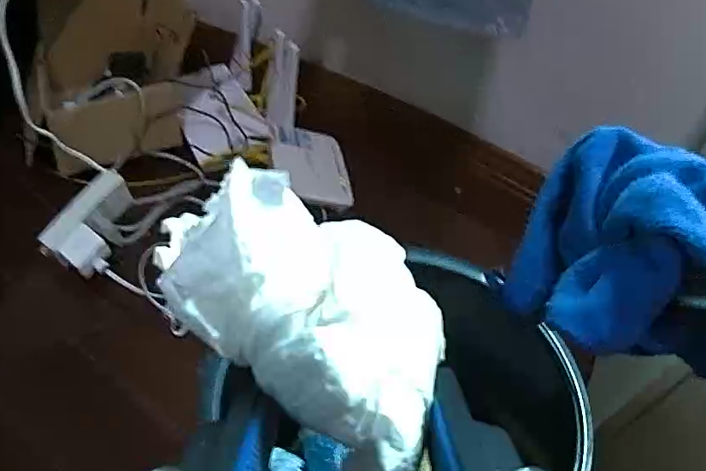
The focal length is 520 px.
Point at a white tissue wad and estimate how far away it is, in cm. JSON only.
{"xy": [325, 309], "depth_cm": 10.2}
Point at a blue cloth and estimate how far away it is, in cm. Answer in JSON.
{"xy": [628, 213], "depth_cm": 14.6}
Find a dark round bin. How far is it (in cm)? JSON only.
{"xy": [520, 375], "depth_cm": 36.7}
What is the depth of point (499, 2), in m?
0.457
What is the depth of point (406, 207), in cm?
75.9
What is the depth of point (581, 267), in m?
0.157
